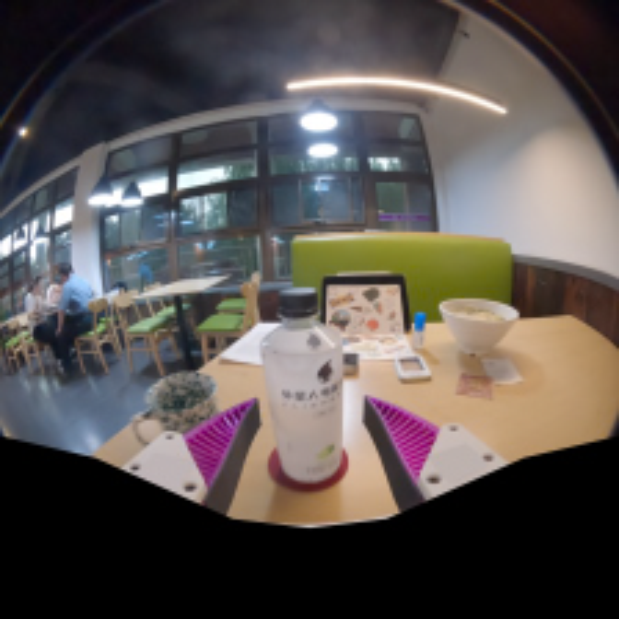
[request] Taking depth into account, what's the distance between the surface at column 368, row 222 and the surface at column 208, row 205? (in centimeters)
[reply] ~215.1 cm
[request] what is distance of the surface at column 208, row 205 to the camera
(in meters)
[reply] ~2.869 m
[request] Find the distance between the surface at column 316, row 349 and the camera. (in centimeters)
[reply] ~16.4 cm
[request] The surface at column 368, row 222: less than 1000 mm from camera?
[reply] no
